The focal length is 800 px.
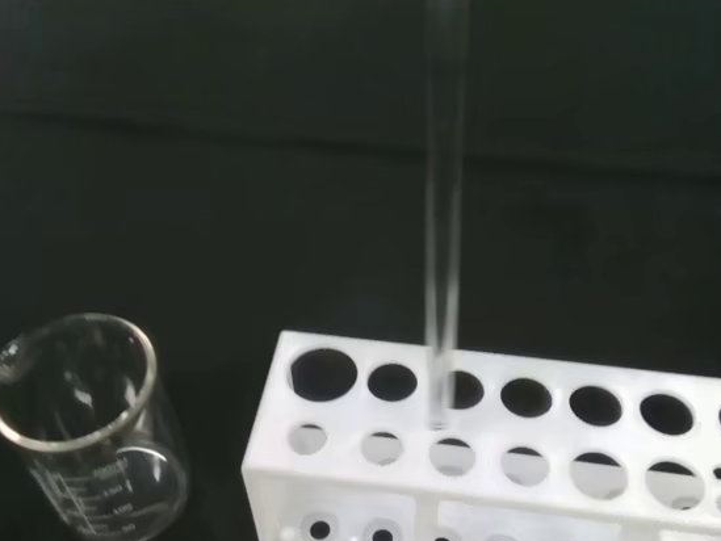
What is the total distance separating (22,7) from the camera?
2.400 ft

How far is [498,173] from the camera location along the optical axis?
0.568 metres

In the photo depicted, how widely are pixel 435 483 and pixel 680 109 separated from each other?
1.418 feet

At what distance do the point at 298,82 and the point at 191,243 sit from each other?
0.631 ft

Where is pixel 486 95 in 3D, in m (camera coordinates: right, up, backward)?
(0.099, 0.138, -0.633)

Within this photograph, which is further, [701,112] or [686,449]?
[701,112]

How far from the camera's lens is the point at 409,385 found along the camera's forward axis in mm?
355

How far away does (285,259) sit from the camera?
513 millimetres

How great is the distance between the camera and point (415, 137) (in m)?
0.598

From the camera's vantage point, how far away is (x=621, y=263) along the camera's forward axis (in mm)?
507

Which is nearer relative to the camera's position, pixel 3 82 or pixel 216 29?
pixel 3 82

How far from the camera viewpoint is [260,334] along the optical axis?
0.471 meters

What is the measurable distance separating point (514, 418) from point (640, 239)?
24.3 cm

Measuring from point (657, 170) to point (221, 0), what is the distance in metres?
0.413

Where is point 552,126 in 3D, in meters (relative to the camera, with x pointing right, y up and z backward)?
(0.144, 0.109, -0.604)

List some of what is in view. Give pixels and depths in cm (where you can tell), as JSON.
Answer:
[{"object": "empty glass beaker", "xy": [82, 430]}, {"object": "white test tube rack", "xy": [523, 493], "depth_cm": 30.2}, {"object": "clear glass rod", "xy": [443, 230]}]

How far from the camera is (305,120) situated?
61.4 cm
